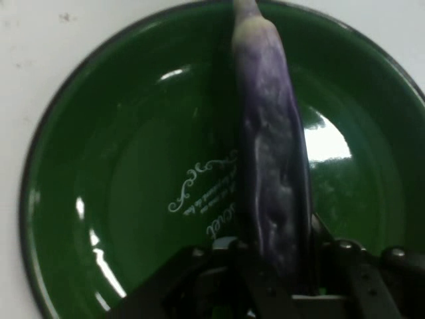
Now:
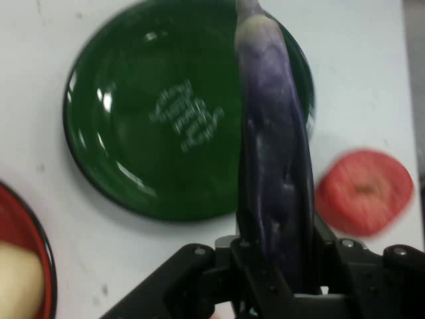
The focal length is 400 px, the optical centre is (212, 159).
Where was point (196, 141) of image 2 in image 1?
hidden
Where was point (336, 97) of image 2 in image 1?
out of view
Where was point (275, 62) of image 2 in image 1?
moved
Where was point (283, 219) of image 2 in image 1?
moved
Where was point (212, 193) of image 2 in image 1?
out of view
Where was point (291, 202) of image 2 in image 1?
moved
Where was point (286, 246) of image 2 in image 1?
moved
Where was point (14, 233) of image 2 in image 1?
out of view
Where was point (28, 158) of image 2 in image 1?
out of view
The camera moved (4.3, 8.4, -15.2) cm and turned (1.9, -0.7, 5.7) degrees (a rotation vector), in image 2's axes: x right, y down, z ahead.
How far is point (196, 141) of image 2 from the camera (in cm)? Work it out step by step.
Same point in image 1: hidden, so can't triangulate
Depth ≈ 37.8 cm
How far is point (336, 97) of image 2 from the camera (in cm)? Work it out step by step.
Same point in image 1: out of view, so can't triangulate
Depth ≈ 38.9 cm
